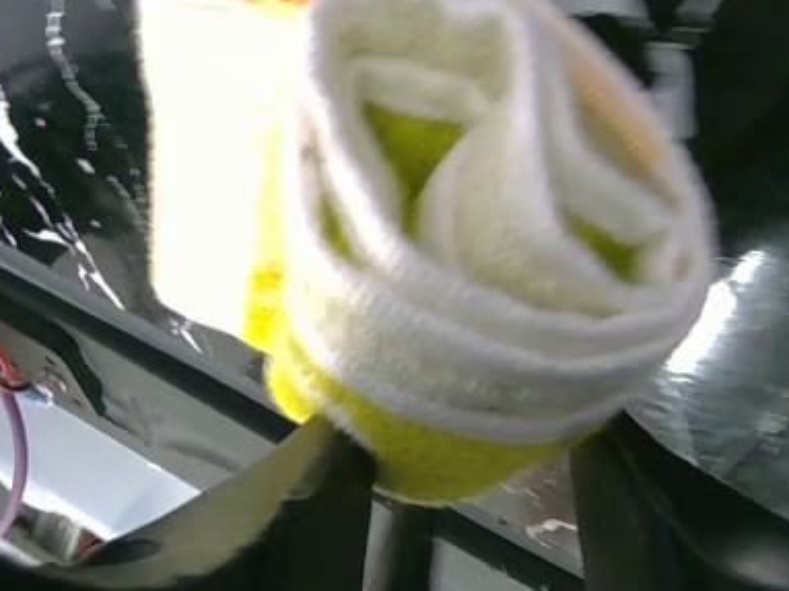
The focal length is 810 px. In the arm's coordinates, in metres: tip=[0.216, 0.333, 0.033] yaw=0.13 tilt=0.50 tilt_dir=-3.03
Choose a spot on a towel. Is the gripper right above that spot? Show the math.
Towel: at (421, 194)
Where the gripper would land: (532, 304)
Offset right in the image ≈ 0.000 m
Offset up in the image ≈ 0.059 m
Image right, in the arm's axes = (cos(yaw), sin(yaw)) = (cos(0.13), sin(0.13)) = (0.992, 0.130)
Image up, in the arm's axes = (-sin(yaw), cos(yaw)) = (-0.130, 0.992)
Move = offset right * image right + offset up * image up = 0.000 * (0.992, 0.130) + 0.059 * (-0.130, 0.992) = (-0.008, 0.059) m
Goal = tip + move = (0.216, 0.333) + (-0.008, 0.059) = (0.208, 0.392) m
Length of the move = sqrt((-0.008)^2 + 0.059^2) = 0.060 m
Lined up (within 0.02 m)? 0.060 >= 0.02, so no
